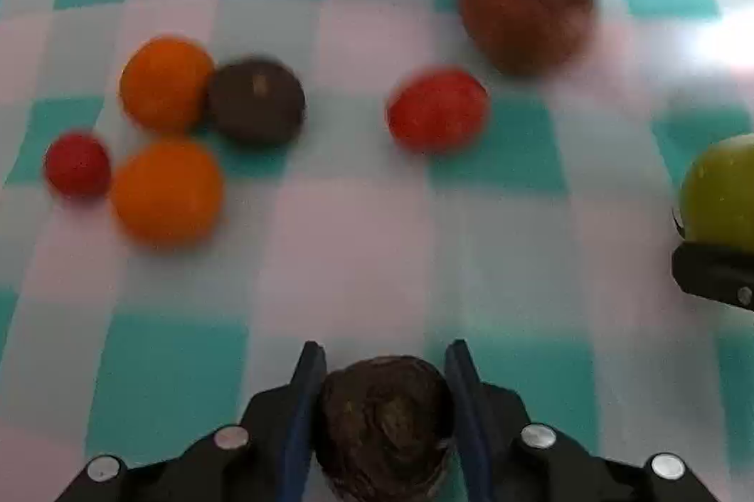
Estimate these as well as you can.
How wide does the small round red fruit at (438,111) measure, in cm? 3.8 cm.
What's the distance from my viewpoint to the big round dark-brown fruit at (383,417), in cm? 9.0 cm.
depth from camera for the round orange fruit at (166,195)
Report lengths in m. 0.124 m.
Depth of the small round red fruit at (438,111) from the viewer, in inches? 5.7 in.
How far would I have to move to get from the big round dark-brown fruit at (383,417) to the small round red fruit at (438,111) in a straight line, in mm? 101 mm.
